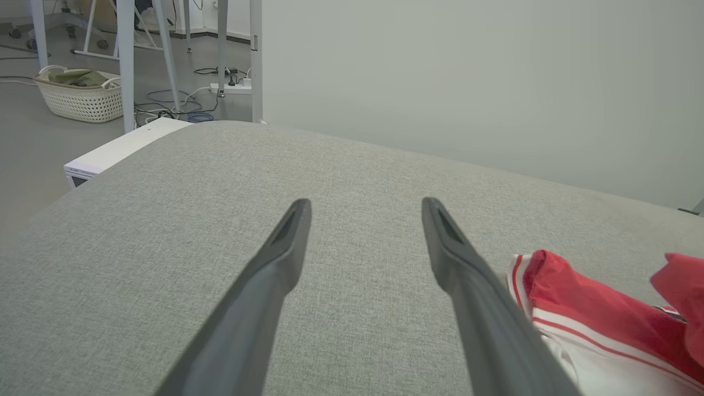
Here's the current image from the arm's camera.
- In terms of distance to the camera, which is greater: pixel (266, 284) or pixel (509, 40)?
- Pixel (509, 40)
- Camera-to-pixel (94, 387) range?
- 164 millimetres
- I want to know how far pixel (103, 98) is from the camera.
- 1048 millimetres
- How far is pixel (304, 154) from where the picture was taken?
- 410 millimetres
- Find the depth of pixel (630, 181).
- 664 millimetres
